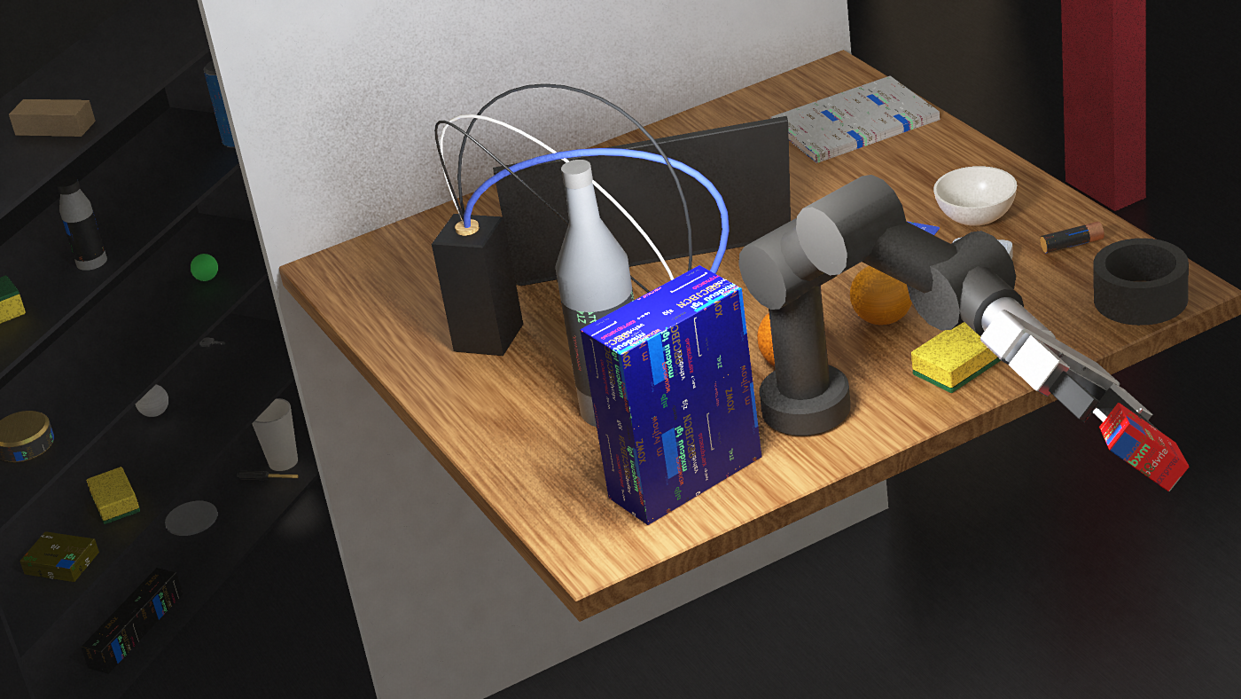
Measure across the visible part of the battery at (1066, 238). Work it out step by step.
Real size ~ 7.5 cm
Opposite edges: (1041, 245), (1102, 229)
Apparent size = sqrt((1102 - 1041)**2 + (245 - 229)**2) = 63 px
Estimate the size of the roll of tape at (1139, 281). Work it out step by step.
Real size ~ 9.9 cm
Opposite edges: (1094, 281), (1188, 281)
Apparent size = 1188 - 1094 = 94 px
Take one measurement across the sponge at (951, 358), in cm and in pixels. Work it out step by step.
Real size ~ 6.2 cm
Opposite edges: (936, 336), (967, 382)
Apparent size = sqrt((967 - 936)**2 + (382 - 336)**2) = 55 px
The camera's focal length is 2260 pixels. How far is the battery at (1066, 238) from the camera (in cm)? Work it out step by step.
Depth = focal length * real size / apparent size = 2260 * 7.5 / 63 = 269.0 cm
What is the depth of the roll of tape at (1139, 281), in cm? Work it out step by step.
Depth = focal length * real size / apparent size = 2260 * 9.9 / 94 = 238.0 cm
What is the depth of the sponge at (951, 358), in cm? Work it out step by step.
Depth = focal length * real size / apparent size = 2260 * 6.2 / 55 = 254.8 cm
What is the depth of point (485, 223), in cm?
251.7
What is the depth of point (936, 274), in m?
2.17
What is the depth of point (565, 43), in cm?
285.2
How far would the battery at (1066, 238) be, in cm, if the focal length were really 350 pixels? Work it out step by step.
Depth = focal length * real size / apparent size = 350 * 7.5 / 63 = 41.7 cm
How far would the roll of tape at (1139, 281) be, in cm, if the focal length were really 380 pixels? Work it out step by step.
Depth = focal length * real size / apparent size = 380 * 9.9 / 94 = 40.0 cm
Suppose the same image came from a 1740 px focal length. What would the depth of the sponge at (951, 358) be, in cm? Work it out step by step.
Depth = focal length * real size / apparent size = 1740 * 6.2 / 55 = 196.1 cm
